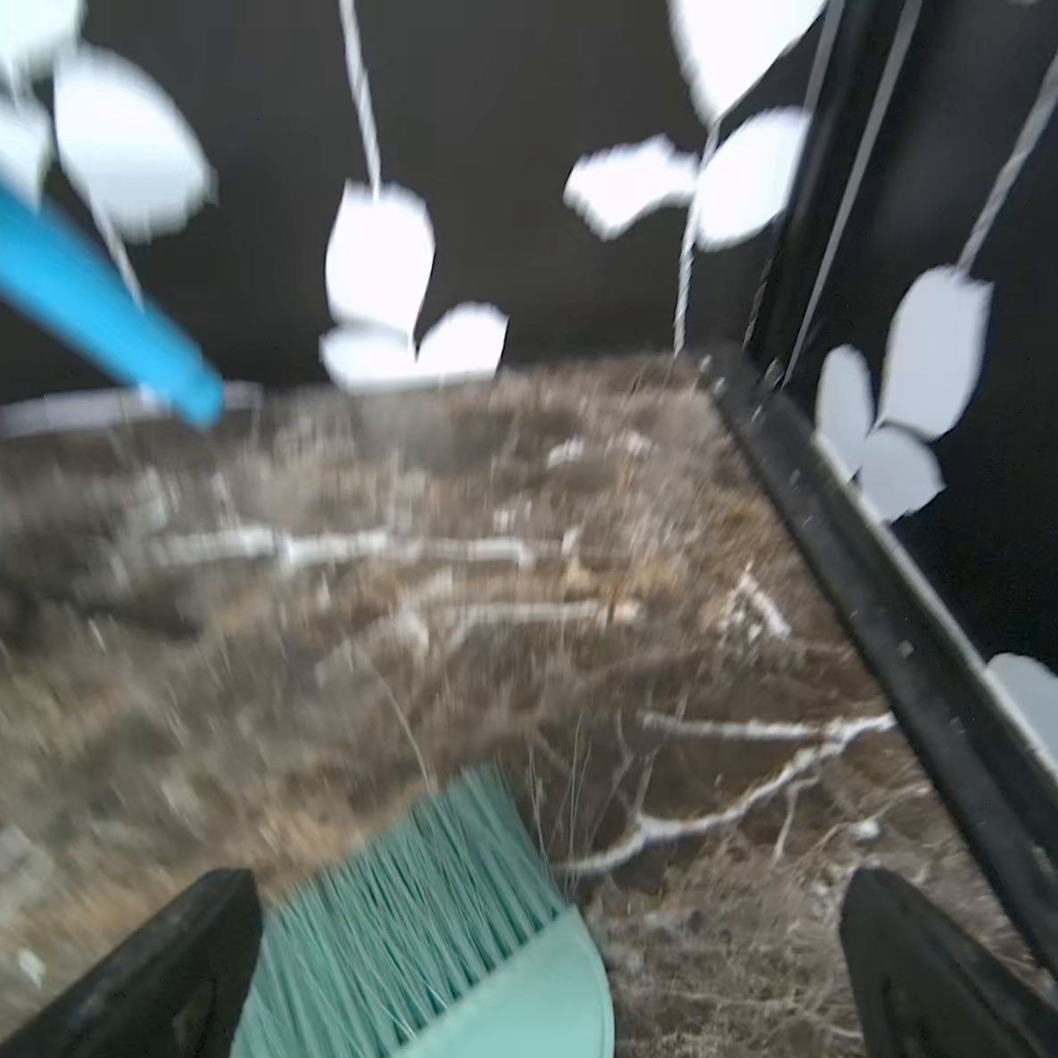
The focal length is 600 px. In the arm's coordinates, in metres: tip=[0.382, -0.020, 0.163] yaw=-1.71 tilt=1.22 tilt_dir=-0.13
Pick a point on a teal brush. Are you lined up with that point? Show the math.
Teal brush: at (427, 961)
Where the gripper would land if lowered straight down: (554, 1035)
Gap right in the image ≈ -0.046 m
Gap up in the image ≈ 0.019 m
Image right, in the arm's axes = (cos(yaw), sin(yaw)) = (cos(-1.71), sin(-1.71)) = (-0.139, -0.990)
Image up, in the arm's axes = (-sin(yaw), cos(yaw)) = (0.990, -0.139)
Move = gap right × image right + gap up × image up = -0.046 × (-0.139, -0.990) + 0.019 × (0.990, -0.139) = (0.025, 0.043) m
Target = tip + move = (0.382, -0.020) + (0.025, 0.043) = (0.407, 0.023) m
Distance to move = √(0.025² + 0.043²) = 0.050 m
Lined up (within 0.02 m)? 0.050 ≥ 0.02, so no
